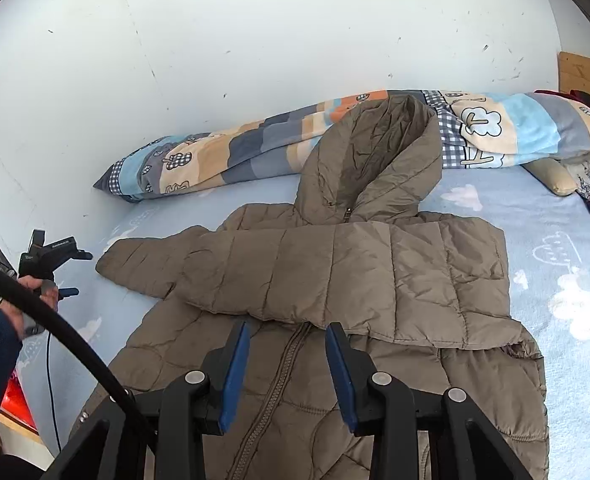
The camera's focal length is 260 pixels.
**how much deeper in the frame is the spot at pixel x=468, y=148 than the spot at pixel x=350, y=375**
My estimate is 39.2 cm.

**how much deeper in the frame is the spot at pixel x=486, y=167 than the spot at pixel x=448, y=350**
My estimate is 28.2 cm.

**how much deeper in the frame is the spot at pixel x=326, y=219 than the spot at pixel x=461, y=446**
My estimate is 37.8 cm.

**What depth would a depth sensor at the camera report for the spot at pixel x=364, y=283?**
Maybe 26.0 cm.

